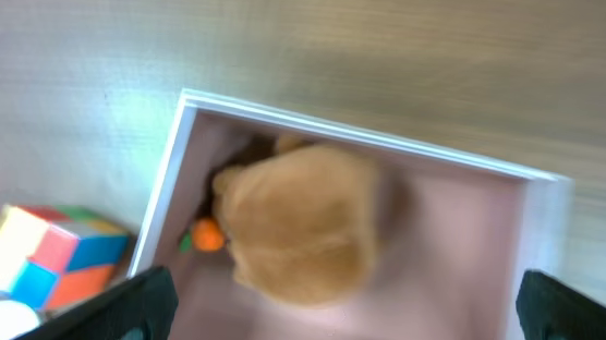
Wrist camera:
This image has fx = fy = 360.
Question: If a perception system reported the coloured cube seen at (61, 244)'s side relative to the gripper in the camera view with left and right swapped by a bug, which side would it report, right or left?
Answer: Right

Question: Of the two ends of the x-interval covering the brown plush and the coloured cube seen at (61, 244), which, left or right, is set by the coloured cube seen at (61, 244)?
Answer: Left

